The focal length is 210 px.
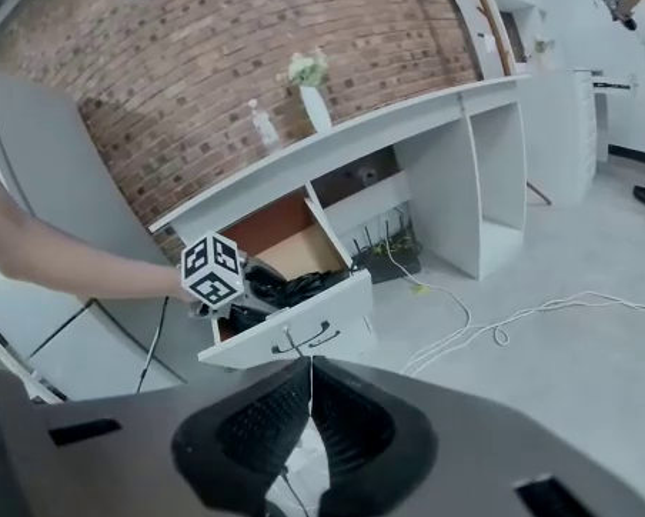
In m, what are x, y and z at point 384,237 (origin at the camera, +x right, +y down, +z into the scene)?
(0.333, -0.110, 1.136)

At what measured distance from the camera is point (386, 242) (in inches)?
44.93

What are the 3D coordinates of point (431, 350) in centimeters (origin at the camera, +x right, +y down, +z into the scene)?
(37.0, 31.4, 66.6)

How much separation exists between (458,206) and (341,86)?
73.2 centimetres

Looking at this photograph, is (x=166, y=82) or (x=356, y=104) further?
(x=356, y=104)

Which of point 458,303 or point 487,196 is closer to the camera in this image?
point 458,303

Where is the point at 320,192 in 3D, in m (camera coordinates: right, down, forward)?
(-0.009, -0.306, 0.968)

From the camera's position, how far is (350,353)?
0.732 metres

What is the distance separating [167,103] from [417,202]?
1185 mm

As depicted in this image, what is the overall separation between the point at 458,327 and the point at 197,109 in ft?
4.300

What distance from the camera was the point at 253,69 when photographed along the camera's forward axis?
27.28 inches

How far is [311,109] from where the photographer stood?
28.37 inches

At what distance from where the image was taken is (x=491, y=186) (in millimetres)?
794

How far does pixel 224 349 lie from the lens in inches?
11.41

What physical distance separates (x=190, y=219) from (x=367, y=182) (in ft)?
2.756

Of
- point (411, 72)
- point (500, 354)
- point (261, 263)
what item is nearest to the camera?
point (261, 263)

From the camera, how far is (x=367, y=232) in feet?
3.560

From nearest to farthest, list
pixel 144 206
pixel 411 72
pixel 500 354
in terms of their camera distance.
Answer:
pixel 500 354
pixel 144 206
pixel 411 72

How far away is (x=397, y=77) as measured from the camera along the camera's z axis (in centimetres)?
86.9

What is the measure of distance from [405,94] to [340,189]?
0.631 metres

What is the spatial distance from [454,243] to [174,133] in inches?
49.79

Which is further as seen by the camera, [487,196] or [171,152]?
[487,196]

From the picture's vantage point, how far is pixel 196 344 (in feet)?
2.518
